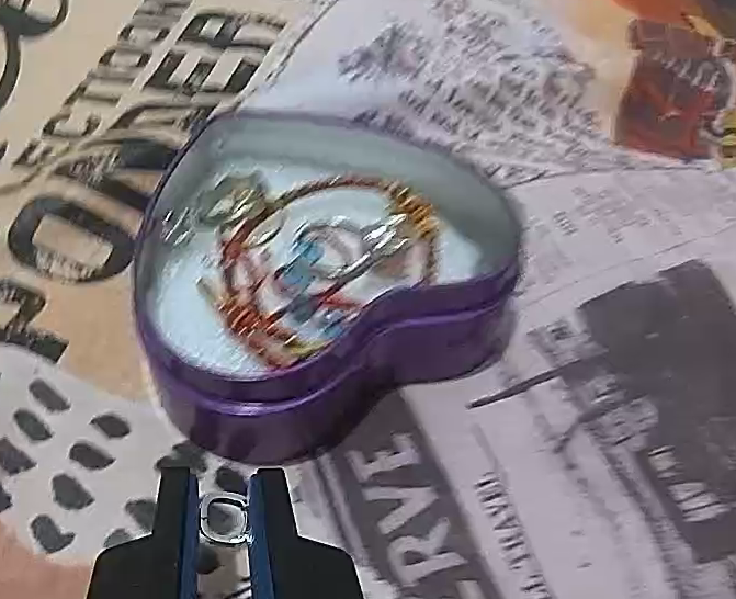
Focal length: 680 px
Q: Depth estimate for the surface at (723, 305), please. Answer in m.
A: 0.192 metres.
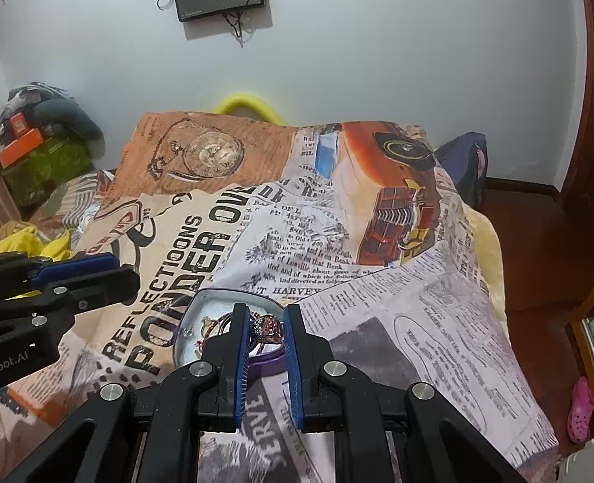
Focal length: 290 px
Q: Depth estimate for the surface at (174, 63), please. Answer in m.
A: 1.120 metres.
